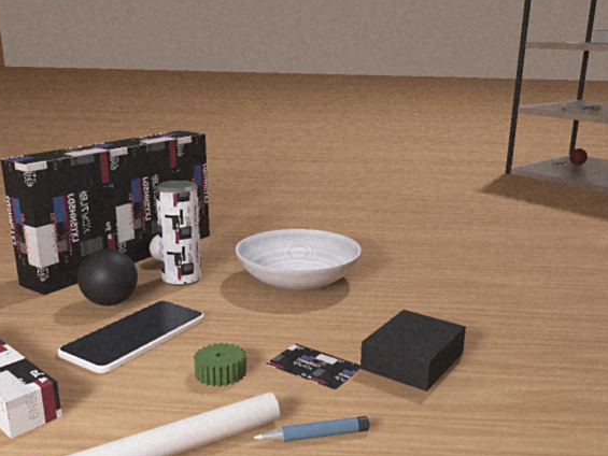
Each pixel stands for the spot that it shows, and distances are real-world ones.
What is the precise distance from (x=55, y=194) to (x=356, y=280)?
1.334 ft

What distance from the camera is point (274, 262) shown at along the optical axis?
0.903 meters

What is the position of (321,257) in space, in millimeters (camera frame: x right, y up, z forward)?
(25, -43, 911)

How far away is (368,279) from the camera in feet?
2.857

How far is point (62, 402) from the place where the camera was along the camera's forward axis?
1.899 feet

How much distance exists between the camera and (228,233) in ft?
3.477

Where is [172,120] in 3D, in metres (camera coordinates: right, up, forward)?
(-0.482, 0.393, 2.334)

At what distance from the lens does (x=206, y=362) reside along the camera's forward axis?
60.7cm

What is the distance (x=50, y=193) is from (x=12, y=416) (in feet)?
1.120

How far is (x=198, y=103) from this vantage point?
2.873 m

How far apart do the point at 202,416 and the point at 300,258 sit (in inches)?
16.72

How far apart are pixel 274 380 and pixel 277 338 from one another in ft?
0.291

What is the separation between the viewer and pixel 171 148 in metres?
0.943

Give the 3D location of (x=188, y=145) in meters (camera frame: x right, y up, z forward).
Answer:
(-0.176, 0.126, 0.970)

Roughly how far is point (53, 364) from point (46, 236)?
210 millimetres

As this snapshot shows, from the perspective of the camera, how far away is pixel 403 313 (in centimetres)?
68.8

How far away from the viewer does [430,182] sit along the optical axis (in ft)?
4.724
